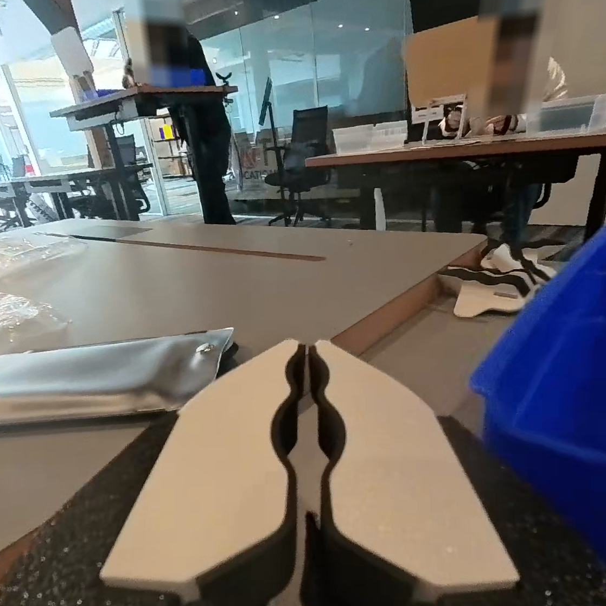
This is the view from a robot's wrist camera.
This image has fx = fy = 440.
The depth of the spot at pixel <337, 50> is 441 cm.
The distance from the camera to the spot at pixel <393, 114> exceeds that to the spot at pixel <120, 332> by 381 cm.
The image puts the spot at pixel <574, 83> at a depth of 326 cm.
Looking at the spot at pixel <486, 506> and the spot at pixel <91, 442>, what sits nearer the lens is the spot at pixel <486, 506>.
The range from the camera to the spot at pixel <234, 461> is 8 cm.
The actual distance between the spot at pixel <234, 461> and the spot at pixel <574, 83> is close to 396 cm.
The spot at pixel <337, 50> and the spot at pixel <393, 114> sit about 80 cm from each other.
